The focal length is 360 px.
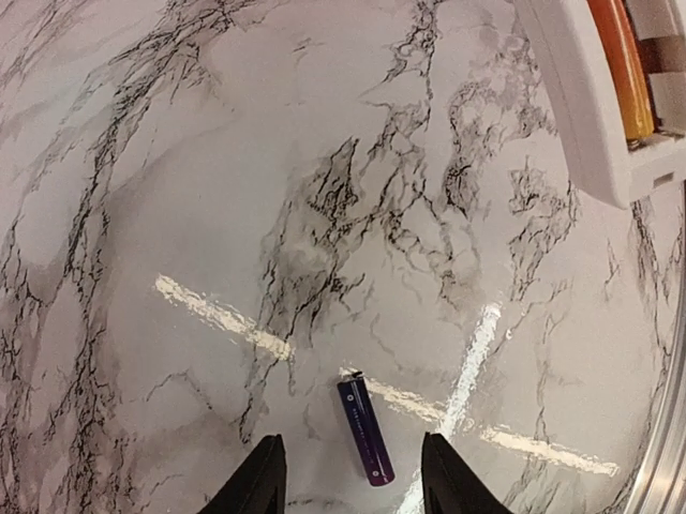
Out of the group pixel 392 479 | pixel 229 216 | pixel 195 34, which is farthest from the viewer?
pixel 195 34

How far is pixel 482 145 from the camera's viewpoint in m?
0.163

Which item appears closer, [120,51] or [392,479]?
[392,479]

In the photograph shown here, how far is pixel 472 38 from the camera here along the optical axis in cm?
18.2

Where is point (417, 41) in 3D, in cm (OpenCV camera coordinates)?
(3.8, -12.6, 17.6)

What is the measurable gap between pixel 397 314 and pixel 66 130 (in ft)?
0.644

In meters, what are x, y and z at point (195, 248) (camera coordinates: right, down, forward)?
(-0.063, -0.006, 0.139)

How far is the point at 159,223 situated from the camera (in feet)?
0.460

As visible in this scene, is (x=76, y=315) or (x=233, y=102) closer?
(x=76, y=315)

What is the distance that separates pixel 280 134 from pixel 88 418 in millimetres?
153

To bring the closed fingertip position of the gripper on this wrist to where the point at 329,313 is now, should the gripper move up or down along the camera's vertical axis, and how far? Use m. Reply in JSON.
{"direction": "up", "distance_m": 0.034}

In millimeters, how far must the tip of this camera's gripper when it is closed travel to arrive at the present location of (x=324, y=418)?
38

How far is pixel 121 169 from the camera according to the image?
0.473ft

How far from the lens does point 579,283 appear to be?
0.151 m

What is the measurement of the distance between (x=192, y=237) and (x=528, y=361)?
15.3cm

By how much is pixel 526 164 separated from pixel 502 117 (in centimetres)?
2.9

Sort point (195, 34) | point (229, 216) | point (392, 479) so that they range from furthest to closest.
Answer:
point (195, 34) → point (229, 216) → point (392, 479)

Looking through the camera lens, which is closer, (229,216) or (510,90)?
(229,216)

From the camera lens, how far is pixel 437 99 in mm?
167

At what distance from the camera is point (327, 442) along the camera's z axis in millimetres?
127

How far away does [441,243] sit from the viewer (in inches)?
5.86

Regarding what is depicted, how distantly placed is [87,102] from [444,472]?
23.1 centimetres

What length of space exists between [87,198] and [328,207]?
0.117 m

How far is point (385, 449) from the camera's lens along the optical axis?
0.123m

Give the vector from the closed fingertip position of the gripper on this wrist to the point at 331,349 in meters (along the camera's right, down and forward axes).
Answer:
(-0.008, -0.021, 0.042)

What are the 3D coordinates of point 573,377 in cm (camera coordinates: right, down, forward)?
(10.4, 5.2, 14.1)

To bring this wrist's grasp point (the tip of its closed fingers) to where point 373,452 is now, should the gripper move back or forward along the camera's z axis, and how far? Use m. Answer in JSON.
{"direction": "forward", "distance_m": 0.027}
